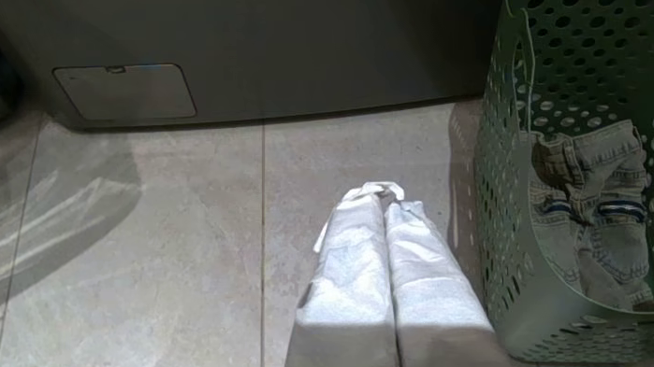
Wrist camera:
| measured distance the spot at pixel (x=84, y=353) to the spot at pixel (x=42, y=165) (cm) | 28.9 |
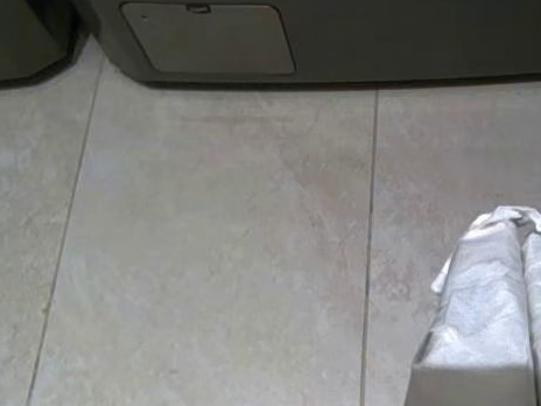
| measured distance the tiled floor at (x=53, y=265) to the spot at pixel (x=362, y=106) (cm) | 37.5 |
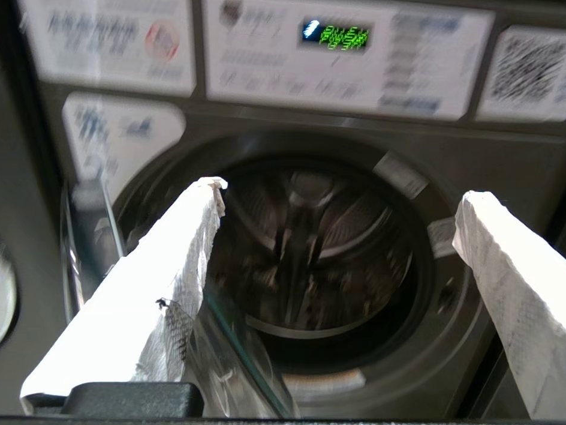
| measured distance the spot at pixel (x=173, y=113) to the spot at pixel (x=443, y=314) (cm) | 49.7 |
